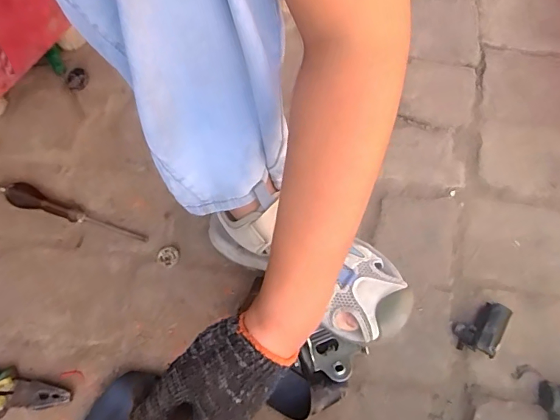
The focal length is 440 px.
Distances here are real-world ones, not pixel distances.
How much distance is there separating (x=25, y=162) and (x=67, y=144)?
58mm

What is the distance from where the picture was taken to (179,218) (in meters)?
0.58

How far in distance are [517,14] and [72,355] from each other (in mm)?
802

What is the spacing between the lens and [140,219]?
23.09 inches

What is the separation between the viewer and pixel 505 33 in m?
0.68

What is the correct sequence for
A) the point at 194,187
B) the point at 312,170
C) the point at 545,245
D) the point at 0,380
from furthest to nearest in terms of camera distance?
the point at 545,245, the point at 0,380, the point at 194,187, the point at 312,170

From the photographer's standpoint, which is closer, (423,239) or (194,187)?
(194,187)

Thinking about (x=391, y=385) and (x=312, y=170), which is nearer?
(x=312, y=170)

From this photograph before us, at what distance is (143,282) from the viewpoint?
1.834ft

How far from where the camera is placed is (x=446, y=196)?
0.60 meters

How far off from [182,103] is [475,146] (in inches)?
17.98

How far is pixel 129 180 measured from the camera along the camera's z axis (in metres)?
0.61

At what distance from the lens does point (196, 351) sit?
0.31 m

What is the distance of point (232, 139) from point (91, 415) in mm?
359

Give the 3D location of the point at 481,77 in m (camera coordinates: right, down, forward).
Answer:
(0.298, -0.196, 0.652)

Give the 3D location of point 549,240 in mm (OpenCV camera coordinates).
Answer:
(355, 41, 583)

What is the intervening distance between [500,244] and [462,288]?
0.08 metres

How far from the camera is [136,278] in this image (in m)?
0.56

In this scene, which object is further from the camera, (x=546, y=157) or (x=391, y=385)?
(x=546, y=157)

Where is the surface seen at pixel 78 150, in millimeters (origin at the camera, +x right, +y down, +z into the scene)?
(-284, -84, 621)

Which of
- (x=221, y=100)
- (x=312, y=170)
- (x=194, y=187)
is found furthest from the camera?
(x=194, y=187)

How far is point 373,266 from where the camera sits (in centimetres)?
46.4

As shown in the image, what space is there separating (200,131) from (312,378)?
0.31 meters
